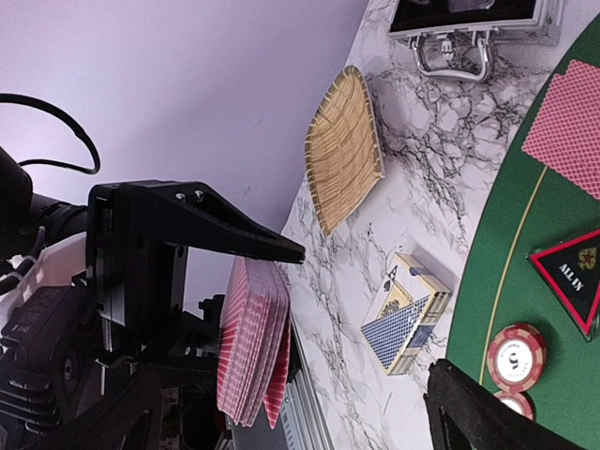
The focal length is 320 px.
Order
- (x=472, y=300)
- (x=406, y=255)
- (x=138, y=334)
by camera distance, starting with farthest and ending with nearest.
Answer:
(x=406, y=255) > (x=472, y=300) > (x=138, y=334)

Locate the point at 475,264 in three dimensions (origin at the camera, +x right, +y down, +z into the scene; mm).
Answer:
(136, 31, 211)

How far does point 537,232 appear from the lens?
165 millimetres

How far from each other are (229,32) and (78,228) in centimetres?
43.9

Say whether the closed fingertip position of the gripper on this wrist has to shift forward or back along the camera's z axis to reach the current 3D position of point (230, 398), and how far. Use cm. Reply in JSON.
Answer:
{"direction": "forward", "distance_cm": 2.2}

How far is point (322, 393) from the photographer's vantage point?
37.8 cm

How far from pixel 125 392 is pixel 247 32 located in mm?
533

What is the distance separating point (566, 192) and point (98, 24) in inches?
24.60

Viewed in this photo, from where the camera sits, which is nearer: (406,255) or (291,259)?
(291,259)

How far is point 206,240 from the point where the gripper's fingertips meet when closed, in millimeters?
71

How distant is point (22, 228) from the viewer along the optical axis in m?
0.145

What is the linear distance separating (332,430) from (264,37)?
0.586 metres

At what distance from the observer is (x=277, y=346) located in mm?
106

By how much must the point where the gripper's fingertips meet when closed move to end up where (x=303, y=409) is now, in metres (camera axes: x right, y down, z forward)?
(0.015, 0.219, 0.324)

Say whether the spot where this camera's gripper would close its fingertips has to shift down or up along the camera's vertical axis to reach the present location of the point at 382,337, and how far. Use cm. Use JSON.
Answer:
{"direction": "down", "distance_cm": 5.1}

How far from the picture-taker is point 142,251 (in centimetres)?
14.1

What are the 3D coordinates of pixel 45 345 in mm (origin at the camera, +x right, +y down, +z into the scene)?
(-70, 35, 68)

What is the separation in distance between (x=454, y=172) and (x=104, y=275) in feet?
0.863

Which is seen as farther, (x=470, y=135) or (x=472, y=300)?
(x=470, y=135)

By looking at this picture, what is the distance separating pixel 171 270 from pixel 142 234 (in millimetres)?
53

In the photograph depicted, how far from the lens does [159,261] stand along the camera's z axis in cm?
16.6

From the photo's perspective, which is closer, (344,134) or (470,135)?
(470,135)

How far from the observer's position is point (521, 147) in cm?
18.4

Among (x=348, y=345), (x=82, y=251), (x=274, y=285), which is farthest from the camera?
(x=348, y=345)

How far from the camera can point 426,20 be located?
9.86 inches

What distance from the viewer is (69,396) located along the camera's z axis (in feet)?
0.253

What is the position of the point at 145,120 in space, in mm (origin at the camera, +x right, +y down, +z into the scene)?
(-257, -180, 508)
